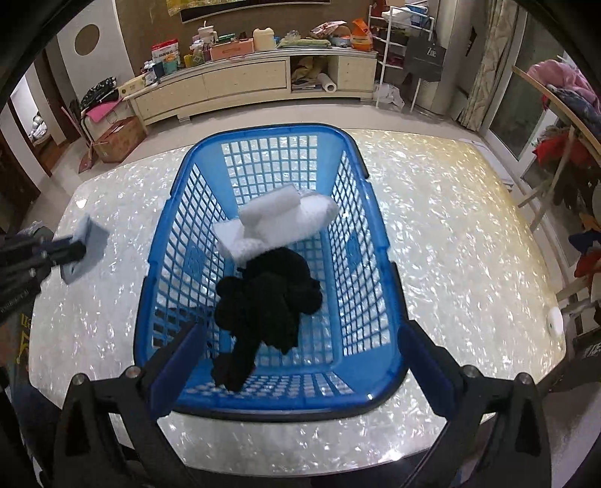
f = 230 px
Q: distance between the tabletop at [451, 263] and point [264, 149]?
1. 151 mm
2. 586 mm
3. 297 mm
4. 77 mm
3
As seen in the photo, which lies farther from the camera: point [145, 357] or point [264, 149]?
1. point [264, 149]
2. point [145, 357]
1
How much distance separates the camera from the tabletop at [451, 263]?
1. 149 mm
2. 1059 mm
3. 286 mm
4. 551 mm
3
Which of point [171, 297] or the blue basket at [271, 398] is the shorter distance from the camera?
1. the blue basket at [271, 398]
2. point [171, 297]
1
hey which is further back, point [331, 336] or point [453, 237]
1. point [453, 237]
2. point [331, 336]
1
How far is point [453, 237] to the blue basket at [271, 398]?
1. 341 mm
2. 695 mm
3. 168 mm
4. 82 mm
1
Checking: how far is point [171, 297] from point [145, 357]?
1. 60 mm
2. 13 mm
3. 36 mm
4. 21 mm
1
